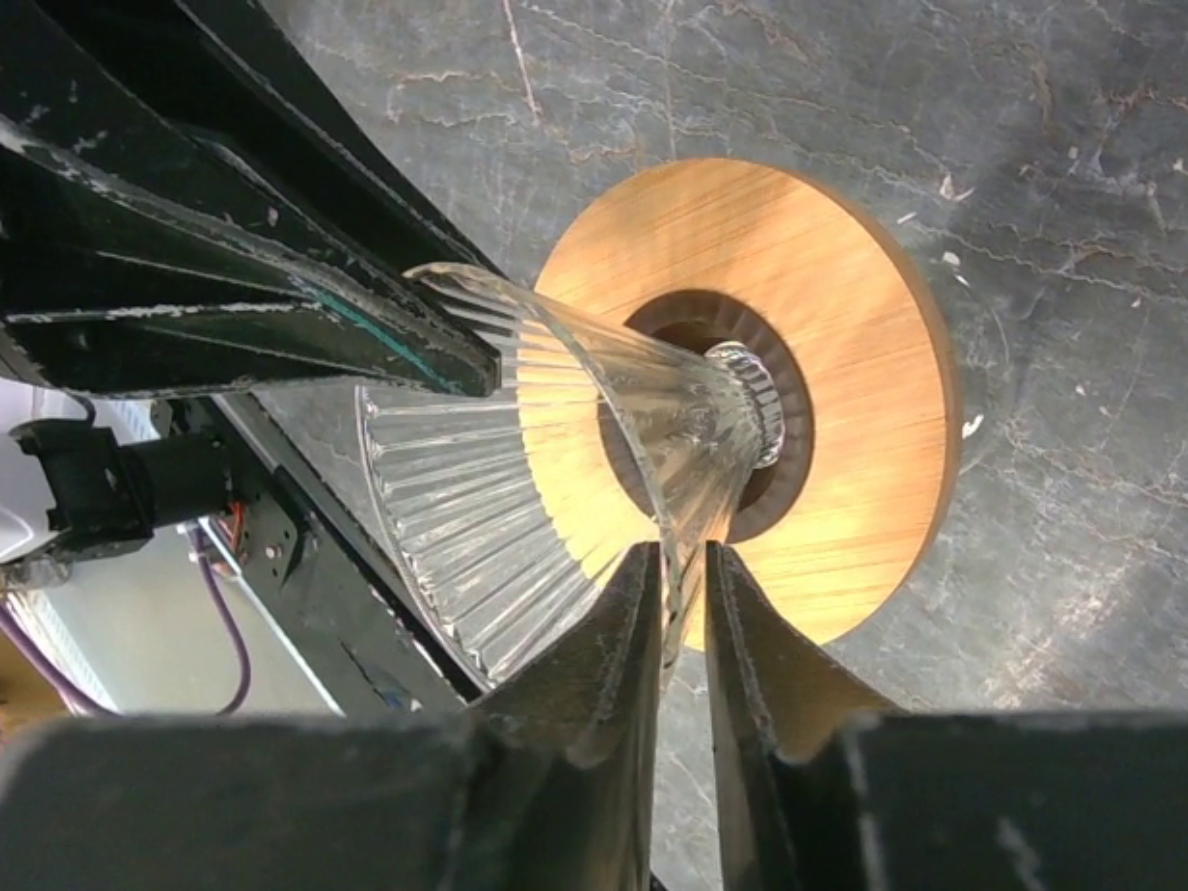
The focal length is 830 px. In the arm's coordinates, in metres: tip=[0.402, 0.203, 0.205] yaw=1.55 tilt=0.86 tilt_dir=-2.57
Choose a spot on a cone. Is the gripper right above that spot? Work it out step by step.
Cone: at (652, 417)
Where the gripper would land: (799, 505)
Offset right in the picture ≈ -0.004 m
Offset up in the picture ≈ 0.026 m
Picture right, in the arm's axes = (cos(yaw), sin(yaw)) = (cos(1.55), sin(1.55)) = (0.021, 1.000)
Picture up, in the arm's axes = (-sin(yaw), cos(yaw)) = (-1.000, 0.021)
Move = offset right × picture right + offset up × picture up = -0.004 × (0.021, 1.000) + 0.026 × (-1.000, 0.021) = (-0.026, -0.003) m
New position = tip + move = (0.402, 0.203) + (-0.026, -0.003) = (0.376, 0.200) m
Length of the move = √((-0.026)² + (-0.003)²) = 0.026 m
Lined up (within 0.02 m)? 0.026 ≥ 0.02, so no
